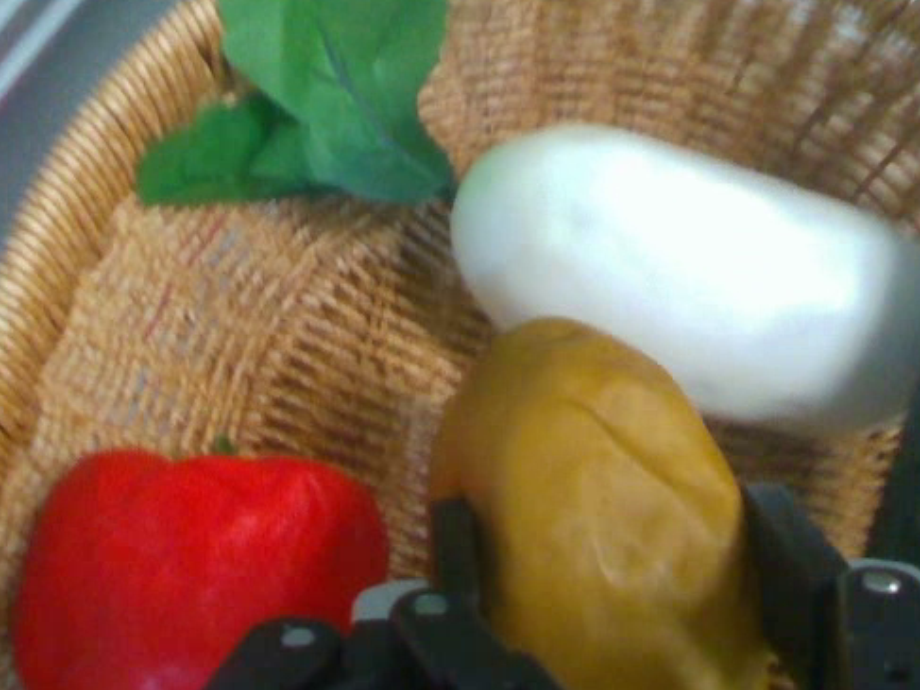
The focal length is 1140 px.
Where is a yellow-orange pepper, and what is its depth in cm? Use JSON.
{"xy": [607, 518], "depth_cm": 16.8}
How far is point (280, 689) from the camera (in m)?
0.12
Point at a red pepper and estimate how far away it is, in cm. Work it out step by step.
Pixel: (193, 583)
Edges: (17, 671), (333, 467)
Apparent size = √((333 − 17)² + (671 − 467)²) = 376 px
True size ≈ 7.6 cm
Distance = focal length × true size ÷ apparent size = 1140 × 7.6 ÷ 376 = 23.0 cm
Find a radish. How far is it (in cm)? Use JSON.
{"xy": [705, 271], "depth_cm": 25.6}
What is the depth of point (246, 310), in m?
0.30
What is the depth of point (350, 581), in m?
0.23
